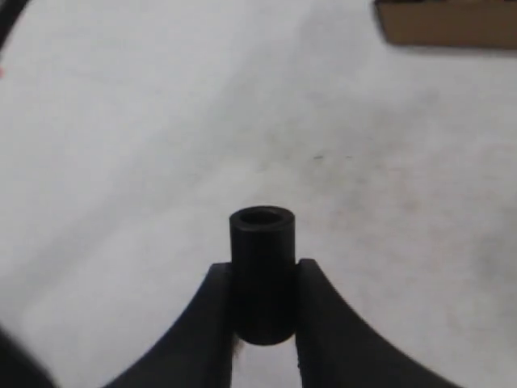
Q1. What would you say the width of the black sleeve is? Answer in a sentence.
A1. That'd be about 1.8 cm.

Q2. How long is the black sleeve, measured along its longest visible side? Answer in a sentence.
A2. I'd guess 3.9 cm.

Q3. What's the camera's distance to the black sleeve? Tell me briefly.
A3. Depth: 10.3 cm.

